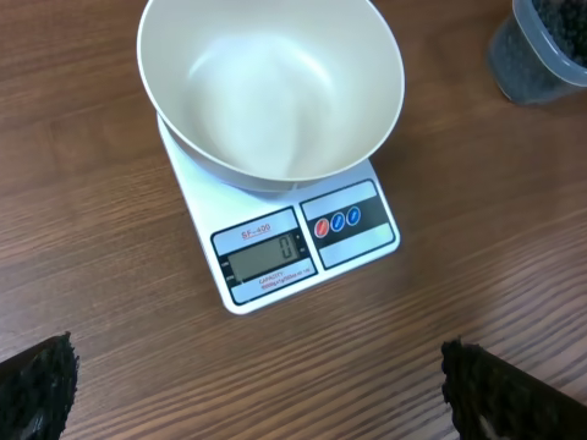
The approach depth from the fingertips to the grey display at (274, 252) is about 183 mm.
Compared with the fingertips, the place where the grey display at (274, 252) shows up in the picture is higher.
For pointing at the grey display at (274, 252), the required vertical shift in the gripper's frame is down.
